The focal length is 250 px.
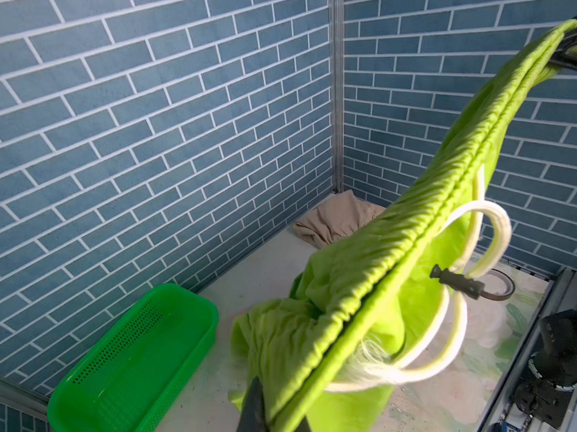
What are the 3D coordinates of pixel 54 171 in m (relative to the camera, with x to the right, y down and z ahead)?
(-0.453, -0.080, 0.468)

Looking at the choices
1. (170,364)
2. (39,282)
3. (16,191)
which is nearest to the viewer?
(16,191)

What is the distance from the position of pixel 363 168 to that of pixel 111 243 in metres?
0.872

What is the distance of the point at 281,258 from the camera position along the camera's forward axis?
2.941 feet

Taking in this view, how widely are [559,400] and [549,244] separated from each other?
36.6 cm

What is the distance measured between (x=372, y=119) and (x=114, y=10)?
2.417ft

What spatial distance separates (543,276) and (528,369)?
0.947ft

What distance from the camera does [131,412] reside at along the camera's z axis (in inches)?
22.03

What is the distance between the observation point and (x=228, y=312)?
75.5 cm

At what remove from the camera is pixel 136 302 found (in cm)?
66.4

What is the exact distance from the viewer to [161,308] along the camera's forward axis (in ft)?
2.348

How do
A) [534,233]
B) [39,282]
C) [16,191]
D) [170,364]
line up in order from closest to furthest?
[16,191]
[39,282]
[170,364]
[534,233]

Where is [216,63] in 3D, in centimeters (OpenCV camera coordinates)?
(-17.9, -34.3, 63.6)

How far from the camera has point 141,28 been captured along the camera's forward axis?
1.649ft

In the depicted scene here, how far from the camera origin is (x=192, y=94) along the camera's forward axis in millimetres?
616

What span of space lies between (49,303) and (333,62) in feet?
3.318

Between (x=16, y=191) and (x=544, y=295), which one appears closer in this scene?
(x=16, y=191)

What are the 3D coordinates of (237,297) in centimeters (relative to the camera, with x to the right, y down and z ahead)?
(-16.5, 24.8, 79.1)

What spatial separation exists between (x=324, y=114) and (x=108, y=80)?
2.301ft

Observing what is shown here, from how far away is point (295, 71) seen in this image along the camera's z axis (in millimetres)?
819

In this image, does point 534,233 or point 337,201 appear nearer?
point 534,233

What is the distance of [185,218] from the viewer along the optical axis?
718mm

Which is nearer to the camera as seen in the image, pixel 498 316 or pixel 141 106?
pixel 141 106
